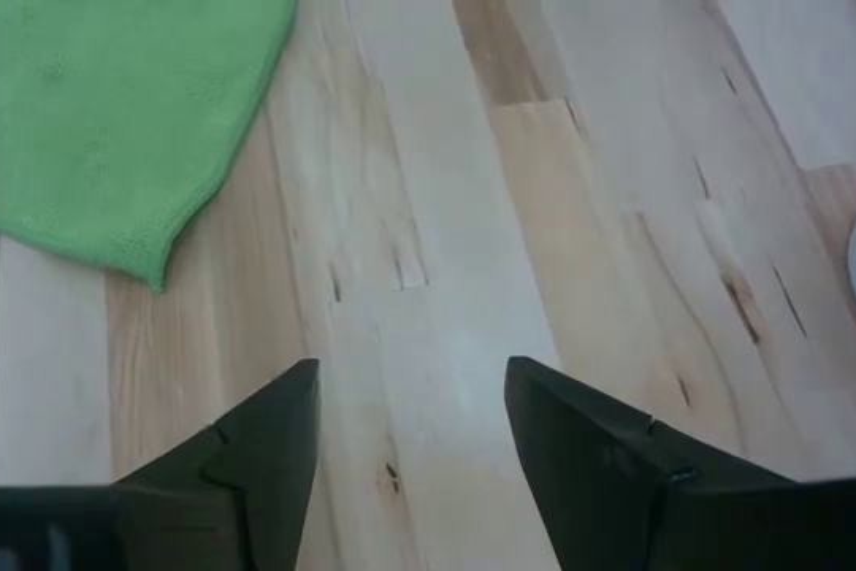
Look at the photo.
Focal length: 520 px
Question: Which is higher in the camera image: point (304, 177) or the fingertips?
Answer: point (304, 177)

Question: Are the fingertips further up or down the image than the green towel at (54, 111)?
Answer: down

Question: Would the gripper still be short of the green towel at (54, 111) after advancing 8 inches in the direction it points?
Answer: no

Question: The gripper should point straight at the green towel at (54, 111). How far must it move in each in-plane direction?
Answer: left: 5.9 inches, then up: 1.9 inches

